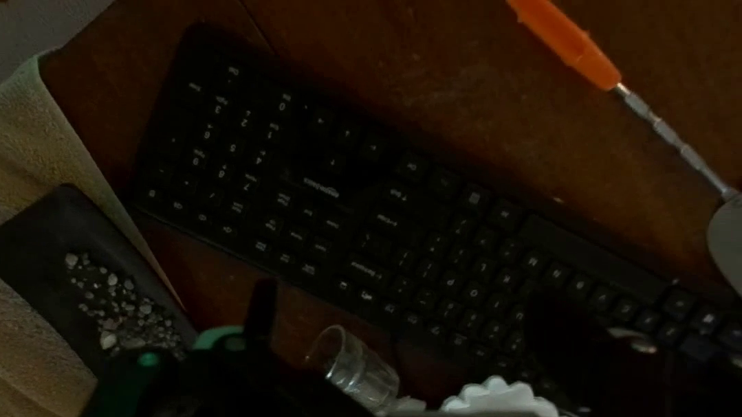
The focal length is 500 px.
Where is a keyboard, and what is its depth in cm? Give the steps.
Location: (276, 172)
Opposite edges: (391, 331), (470, 178)
Size in pixels = √((470 − 391)² + (331 − 178)²) = 172 px
True size ≈ 12.3 cm
Depth = focal length × true size ÷ size in pixels = 500 × 12.3 ÷ 172 = 35.8 cm
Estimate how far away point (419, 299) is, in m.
0.36
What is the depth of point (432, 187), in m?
0.34
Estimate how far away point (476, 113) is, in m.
0.34
